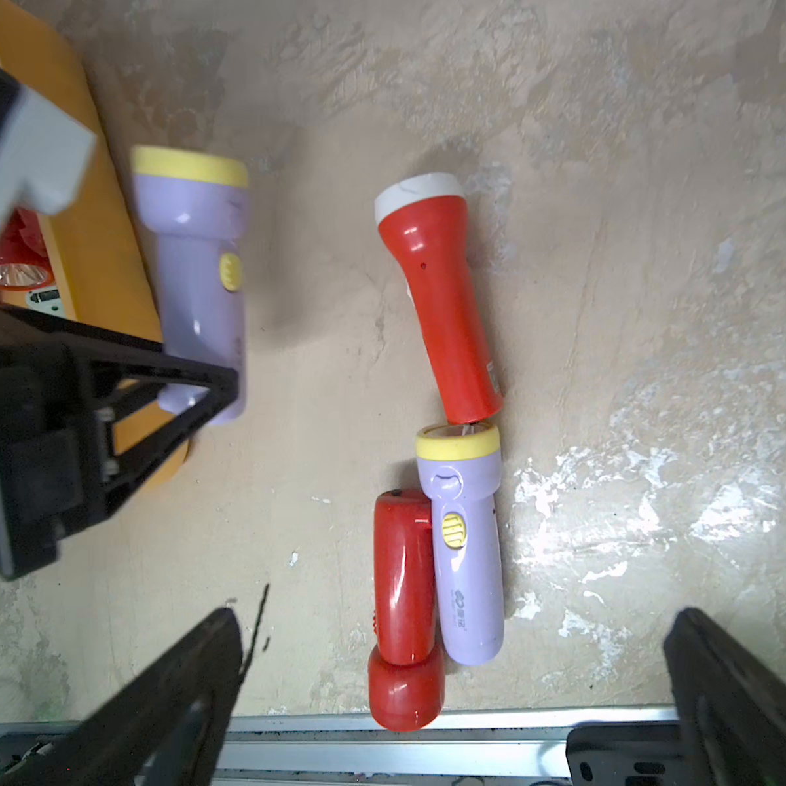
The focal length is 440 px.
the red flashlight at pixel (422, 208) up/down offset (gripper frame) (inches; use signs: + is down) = -2.6
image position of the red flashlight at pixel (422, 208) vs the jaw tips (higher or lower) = higher
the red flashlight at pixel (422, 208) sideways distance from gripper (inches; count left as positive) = 0.7
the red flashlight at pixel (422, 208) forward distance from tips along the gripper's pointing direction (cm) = 16.3
